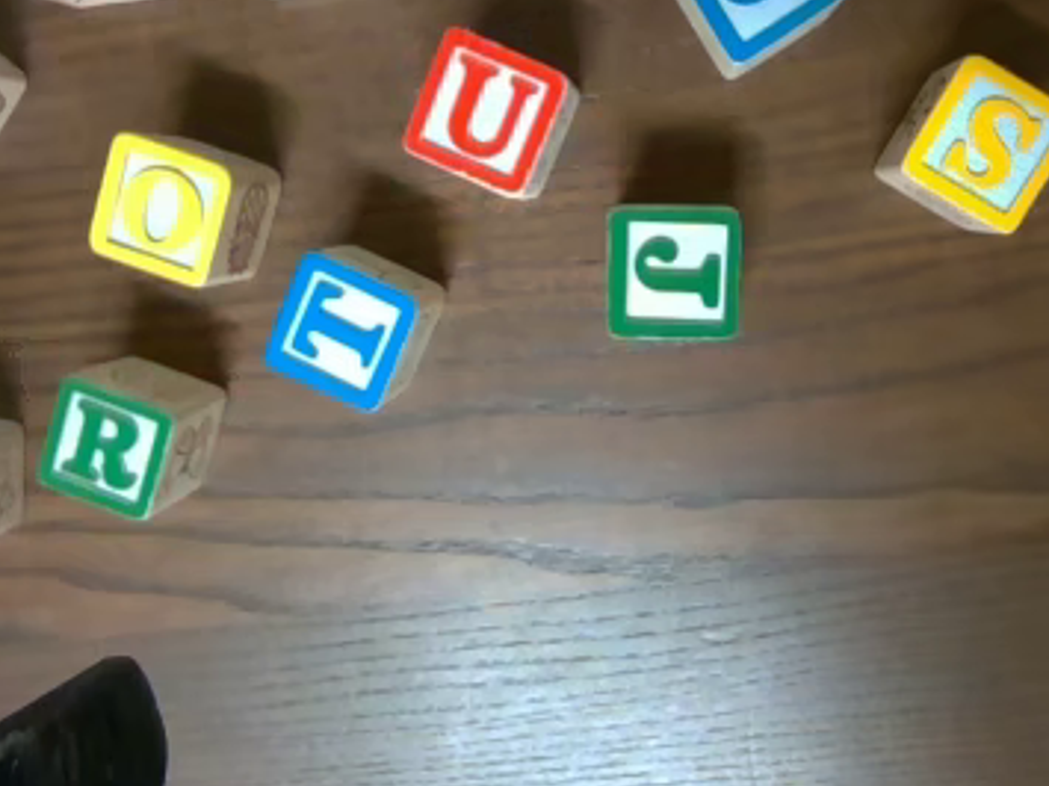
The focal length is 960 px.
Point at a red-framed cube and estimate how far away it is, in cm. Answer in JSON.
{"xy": [497, 101], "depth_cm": 21.6}
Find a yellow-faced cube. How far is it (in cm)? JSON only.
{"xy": [190, 199], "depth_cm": 22.3}
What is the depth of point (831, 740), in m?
0.268
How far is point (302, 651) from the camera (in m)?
0.273
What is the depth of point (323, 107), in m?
0.248
